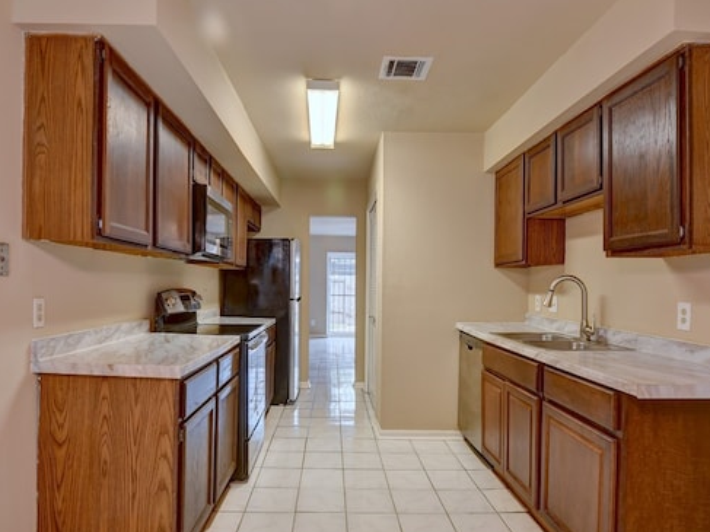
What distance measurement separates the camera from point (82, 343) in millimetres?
1963

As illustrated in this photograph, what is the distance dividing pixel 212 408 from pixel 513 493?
180 cm

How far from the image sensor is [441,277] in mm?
3666

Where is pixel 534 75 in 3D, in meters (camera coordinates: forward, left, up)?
(2.77, -1.03, 1.10)

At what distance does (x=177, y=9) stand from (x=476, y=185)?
253 cm

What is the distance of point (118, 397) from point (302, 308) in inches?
142

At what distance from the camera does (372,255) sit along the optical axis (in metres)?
4.80

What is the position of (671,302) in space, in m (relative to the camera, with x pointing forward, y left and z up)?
(2.11, -1.41, -0.17)

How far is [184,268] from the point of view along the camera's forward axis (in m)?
3.51

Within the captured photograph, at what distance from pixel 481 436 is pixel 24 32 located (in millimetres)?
3200

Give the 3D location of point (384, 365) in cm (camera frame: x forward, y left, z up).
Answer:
(360, -23, -79)

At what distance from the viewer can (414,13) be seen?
2188 millimetres

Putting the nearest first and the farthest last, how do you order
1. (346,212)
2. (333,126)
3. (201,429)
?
(201,429)
(333,126)
(346,212)

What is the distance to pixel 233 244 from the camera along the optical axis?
3.80 metres

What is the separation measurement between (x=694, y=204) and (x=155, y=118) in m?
2.32

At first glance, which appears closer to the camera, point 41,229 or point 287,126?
point 41,229

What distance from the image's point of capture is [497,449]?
2779mm

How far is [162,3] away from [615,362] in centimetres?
231

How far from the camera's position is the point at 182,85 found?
7.01 ft

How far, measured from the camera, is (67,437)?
1.67 metres

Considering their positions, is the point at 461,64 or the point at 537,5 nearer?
the point at 537,5

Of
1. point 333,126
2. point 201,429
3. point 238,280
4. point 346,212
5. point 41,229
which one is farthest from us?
point 346,212

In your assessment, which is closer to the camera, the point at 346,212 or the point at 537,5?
the point at 537,5
